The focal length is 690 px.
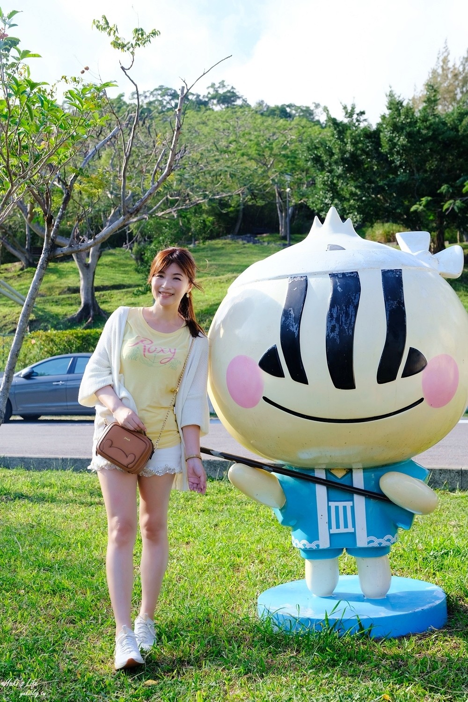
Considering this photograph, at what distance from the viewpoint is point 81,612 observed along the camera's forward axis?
146 inches

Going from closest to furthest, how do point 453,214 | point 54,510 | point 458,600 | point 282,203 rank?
point 458,600, point 54,510, point 453,214, point 282,203

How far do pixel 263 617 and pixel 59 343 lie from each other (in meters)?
17.5

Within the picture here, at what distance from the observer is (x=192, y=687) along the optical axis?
2.87 m

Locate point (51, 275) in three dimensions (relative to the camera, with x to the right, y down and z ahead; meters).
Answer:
(-8.54, -3.53, 32.38)

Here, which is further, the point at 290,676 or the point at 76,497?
the point at 76,497

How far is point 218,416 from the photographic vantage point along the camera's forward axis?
12.2 ft

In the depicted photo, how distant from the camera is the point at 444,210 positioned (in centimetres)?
2225

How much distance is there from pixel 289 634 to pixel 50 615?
132 centimetres

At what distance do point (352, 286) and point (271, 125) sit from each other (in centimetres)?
3363

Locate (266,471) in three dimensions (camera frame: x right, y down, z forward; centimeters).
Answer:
(17, 62, 360)

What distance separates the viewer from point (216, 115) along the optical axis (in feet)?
126

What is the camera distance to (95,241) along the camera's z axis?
6.63 metres

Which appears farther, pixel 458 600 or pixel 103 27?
pixel 103 27

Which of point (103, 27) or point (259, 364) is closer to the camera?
point (259, 364)

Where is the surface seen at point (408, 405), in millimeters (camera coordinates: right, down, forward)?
(811, 251, 3223)

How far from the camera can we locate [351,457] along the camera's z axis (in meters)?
3.39

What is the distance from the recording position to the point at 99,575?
428cm

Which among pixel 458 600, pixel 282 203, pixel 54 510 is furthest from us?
pixel 282 203

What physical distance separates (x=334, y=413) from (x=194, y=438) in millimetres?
674

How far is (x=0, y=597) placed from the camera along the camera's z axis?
3953 mm

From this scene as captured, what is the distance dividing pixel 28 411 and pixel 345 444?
11526 mm

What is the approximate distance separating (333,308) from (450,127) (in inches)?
872
